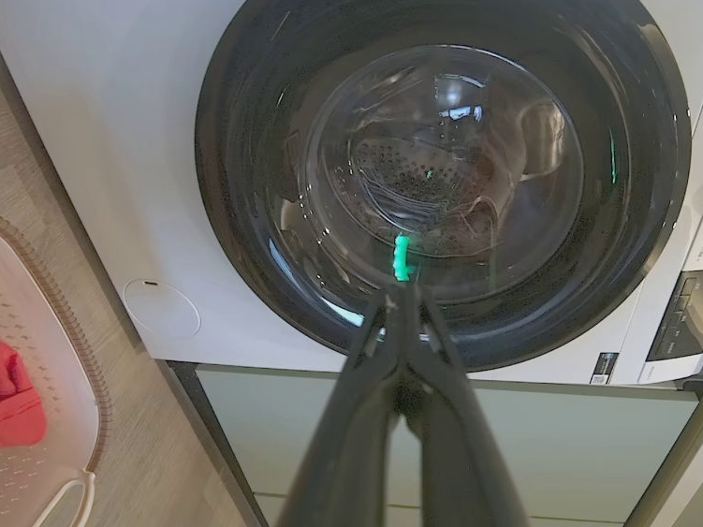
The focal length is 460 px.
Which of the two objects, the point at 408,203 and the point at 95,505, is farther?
the point at 95,505

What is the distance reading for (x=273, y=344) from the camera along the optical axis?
67.4cm

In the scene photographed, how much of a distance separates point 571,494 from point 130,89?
0.911 m

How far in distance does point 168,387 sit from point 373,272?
513mm

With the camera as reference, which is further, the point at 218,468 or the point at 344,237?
the point at 218,468

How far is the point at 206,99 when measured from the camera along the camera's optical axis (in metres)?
0.431

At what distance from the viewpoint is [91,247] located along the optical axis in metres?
0.663

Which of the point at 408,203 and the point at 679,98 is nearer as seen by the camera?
the point at 679,98

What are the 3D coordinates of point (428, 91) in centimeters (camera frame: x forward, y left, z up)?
(42.6, -7.3, 16.5)

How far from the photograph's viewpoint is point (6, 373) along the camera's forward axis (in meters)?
0.469

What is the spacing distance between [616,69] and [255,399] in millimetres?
702

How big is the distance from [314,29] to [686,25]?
0.303 m

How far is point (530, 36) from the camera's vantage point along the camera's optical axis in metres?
0.348

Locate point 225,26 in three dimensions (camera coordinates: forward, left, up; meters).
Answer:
(0.415, 0.113, 0.212)

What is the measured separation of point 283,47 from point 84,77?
22.8cm

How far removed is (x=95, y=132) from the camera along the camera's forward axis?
20.61 inches

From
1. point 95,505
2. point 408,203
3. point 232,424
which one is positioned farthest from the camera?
point 232,424

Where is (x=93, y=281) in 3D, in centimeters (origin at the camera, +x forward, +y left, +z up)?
(67.5, 35.0, -2.3)

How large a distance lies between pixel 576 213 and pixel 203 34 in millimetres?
393

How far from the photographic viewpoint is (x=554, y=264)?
1.533ft

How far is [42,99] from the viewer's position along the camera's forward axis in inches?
20.35

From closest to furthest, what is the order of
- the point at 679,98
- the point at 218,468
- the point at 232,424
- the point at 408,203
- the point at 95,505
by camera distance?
the point at 679,98 → the point at 408,203 → the point at 95,505 → the point at 232,424 → the point at 218,468

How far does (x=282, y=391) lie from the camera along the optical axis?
765 millimetres
